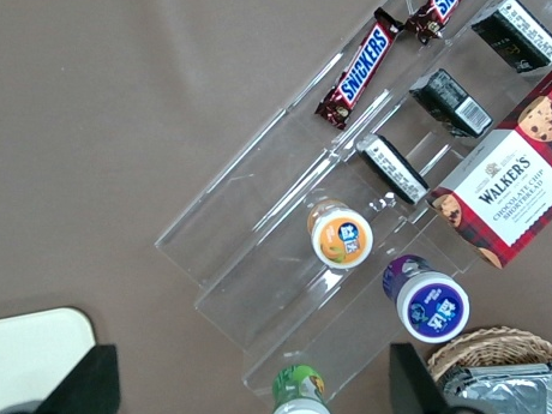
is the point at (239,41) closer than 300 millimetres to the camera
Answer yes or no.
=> no
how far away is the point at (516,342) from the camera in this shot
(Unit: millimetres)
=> 560 millimetres
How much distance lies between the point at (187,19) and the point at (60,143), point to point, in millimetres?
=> 206 millimetres
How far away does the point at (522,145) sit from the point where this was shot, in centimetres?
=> 37.6 centimetres
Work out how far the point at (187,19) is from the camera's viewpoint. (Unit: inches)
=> 21.5 inches
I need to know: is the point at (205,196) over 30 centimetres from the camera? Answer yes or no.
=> yes
